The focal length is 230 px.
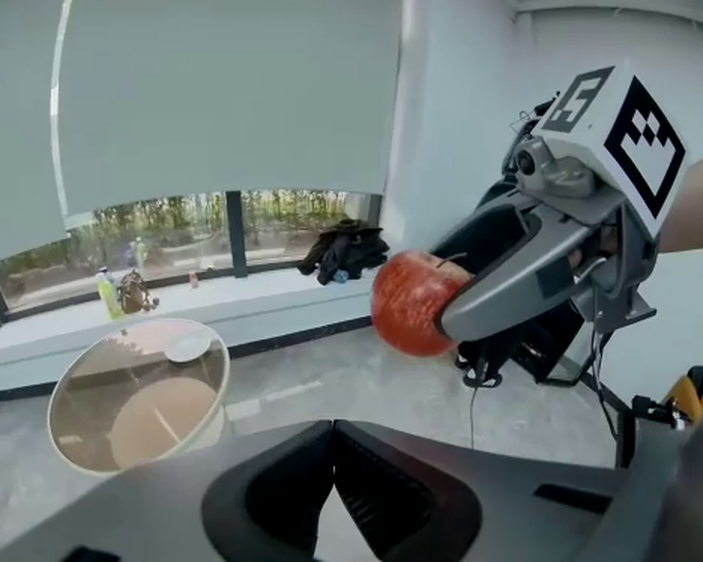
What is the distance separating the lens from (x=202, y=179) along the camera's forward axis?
1033mm

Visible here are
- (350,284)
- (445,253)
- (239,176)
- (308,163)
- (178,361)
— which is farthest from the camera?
(350,284)

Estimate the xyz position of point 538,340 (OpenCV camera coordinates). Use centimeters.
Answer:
(153.5, 43.4, 153.6)

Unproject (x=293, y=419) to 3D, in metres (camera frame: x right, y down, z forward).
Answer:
(-0.286, 0.693, 0.979)

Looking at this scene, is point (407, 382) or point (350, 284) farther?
point (350, 284)

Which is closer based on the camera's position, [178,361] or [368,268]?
[178,361]

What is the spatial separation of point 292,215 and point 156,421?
1399 millimetres

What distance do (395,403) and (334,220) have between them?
134.1 centimetres

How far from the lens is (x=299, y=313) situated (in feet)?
4.61

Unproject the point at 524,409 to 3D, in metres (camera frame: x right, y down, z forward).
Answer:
(1.171, 0.805, 1.161)

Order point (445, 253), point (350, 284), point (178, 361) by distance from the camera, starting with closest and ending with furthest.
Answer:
point (445, 253) → point (178, 361) → point (350, 284)

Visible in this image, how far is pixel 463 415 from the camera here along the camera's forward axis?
111.2 centimetres

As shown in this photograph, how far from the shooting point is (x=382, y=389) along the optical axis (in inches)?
48.58

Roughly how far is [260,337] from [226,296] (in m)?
0.35

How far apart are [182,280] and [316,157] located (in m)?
1.12

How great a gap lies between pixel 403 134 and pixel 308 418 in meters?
1.84

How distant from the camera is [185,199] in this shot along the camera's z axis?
115.2cm

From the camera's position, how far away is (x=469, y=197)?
1723 mm

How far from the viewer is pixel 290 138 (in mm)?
1190

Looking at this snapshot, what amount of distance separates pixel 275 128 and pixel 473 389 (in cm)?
198.5

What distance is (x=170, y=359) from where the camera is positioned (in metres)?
0.61

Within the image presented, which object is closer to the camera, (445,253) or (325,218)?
(445,253)

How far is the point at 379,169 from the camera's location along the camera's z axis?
155.4cm
